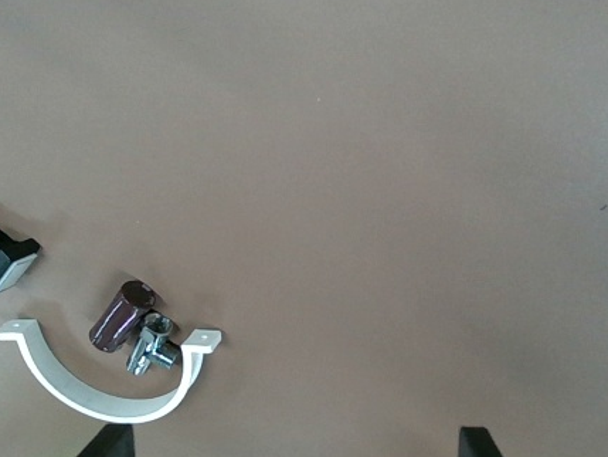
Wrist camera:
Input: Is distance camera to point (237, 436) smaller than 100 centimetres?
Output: yes
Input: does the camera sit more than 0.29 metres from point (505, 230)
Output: yes
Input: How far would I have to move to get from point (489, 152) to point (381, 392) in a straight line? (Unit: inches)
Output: approx 9 inches
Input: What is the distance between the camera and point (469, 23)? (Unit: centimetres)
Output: The depth is 34 centimetres.
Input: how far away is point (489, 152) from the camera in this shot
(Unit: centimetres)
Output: It's 36 centimetres away.
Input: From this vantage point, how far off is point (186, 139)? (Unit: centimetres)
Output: I'd say 40 centimetres.
